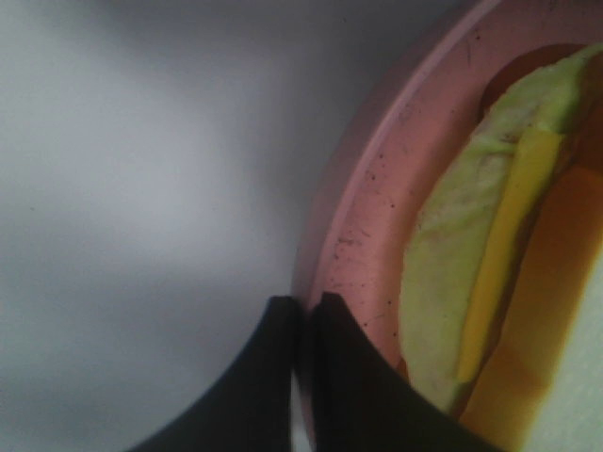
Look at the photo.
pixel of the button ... Not found.
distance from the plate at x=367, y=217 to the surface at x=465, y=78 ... 4.6 cm.
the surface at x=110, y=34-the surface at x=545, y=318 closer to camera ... The surface at x=545, y=318.
